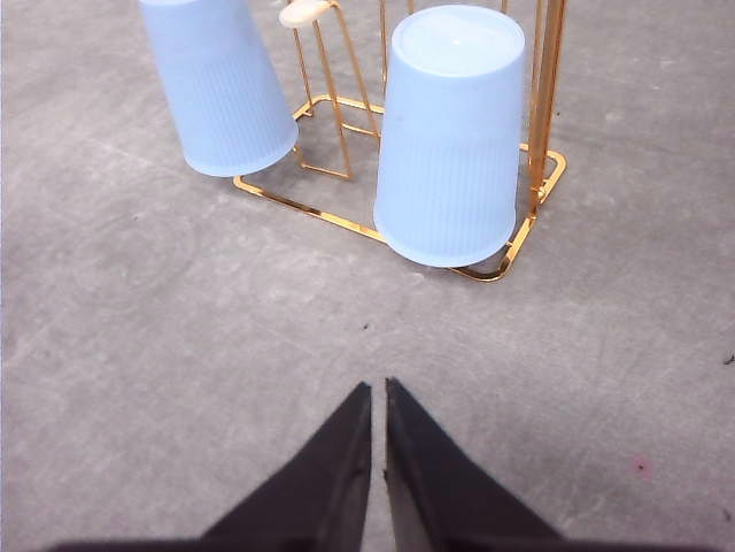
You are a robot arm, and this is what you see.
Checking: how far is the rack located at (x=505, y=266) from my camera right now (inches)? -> 13 in
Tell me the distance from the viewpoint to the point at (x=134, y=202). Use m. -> 0.41 m
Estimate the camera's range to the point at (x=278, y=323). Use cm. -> 32 cm
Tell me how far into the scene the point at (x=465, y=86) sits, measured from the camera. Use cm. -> 21 cm
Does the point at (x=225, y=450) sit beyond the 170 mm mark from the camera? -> yes
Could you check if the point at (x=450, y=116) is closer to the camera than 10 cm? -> no
